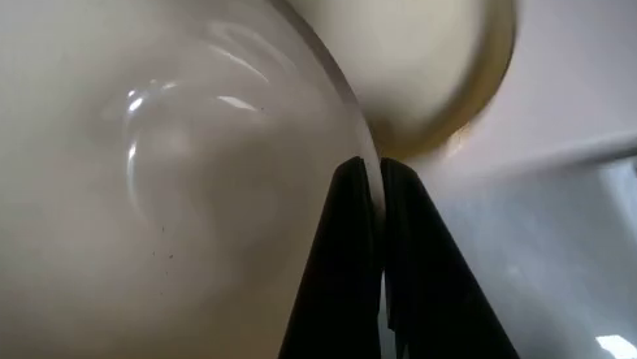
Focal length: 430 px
pixel x=115, y=79 camera range: 18 cm
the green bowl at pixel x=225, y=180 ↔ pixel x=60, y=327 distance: Green bowl not found
